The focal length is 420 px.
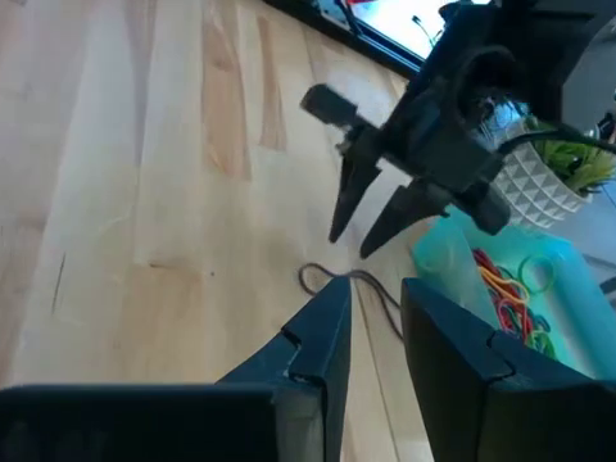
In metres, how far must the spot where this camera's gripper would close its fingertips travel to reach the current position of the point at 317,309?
0.030

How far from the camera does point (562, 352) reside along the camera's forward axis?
47.4cm

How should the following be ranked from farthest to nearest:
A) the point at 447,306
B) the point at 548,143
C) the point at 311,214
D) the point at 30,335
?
the point at 548,143 > the point at 311,214 > the point at 30,335 > the point at 447,306

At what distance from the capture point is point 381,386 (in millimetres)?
308

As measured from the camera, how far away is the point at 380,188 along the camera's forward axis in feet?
1.508

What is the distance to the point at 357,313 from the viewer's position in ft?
1.102

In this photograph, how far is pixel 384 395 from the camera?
0.997 ft

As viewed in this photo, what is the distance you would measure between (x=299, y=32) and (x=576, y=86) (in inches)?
16.08

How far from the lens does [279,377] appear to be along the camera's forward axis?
6.0cm

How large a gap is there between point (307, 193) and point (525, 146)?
0.248 meters

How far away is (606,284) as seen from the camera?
9.178ft

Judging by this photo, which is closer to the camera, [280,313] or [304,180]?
[280,313]

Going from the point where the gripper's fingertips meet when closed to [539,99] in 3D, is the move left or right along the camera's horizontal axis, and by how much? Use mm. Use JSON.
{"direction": "right", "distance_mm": 128}

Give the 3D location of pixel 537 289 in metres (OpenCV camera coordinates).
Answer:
(0.302, 0.077, 0.526)

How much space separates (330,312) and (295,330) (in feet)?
0.034

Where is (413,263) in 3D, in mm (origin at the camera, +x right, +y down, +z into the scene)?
(106, 33, 414)

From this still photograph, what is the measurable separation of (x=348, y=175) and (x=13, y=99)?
22.7 centimetres

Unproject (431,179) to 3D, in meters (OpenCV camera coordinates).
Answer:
(0.092, -0.039, 0.304)

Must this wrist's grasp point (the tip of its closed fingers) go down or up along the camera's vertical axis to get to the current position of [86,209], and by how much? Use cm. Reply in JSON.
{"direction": "up", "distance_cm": 3.1}

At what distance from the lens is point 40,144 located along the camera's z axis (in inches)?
10.78

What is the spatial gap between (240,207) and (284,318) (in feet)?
0.312

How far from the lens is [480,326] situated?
74 millimetres

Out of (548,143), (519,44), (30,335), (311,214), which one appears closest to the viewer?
(30,335)

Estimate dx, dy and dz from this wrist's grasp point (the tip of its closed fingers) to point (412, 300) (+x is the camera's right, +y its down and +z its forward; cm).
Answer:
(0.3, -0.3, -1.7)

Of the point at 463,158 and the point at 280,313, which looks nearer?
the point at 463,158

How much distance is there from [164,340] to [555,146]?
42.7 cm

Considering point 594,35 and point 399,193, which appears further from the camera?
point 399,193
